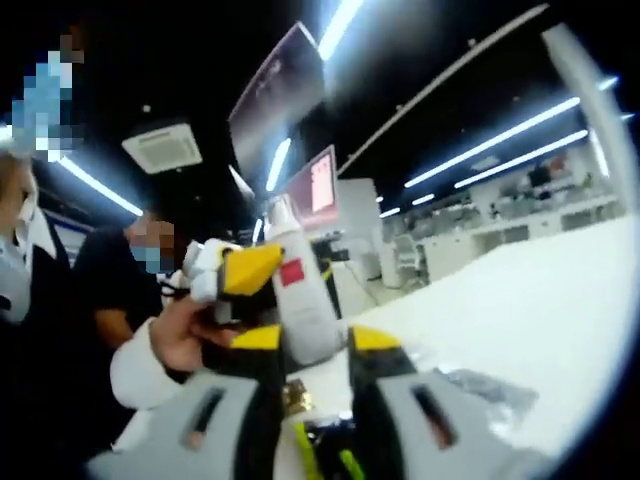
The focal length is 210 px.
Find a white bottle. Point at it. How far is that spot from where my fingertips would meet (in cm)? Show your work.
Where the fingertips would meet: at (335, 322), depth ≈ 12.8 cm
White bottle: at (310, 322), depth ≈ 11.4 cm
Forward = object depth - fingertip depth = 11.4 - 12.8 = -1.4 cm
Right of the fingertips ≈ -1.6 cm
Down from the fingertips ≈ -0.6 cm
Straight-line distance = sqrt(forward^2 + right^2 + down^2) = sqrt((-1.4)^2 + (-1.6)^2 + (-0.6)^2) = 2.2 cm
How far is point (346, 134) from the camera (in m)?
3.36
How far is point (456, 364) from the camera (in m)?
0.15
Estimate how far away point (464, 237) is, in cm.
206.1
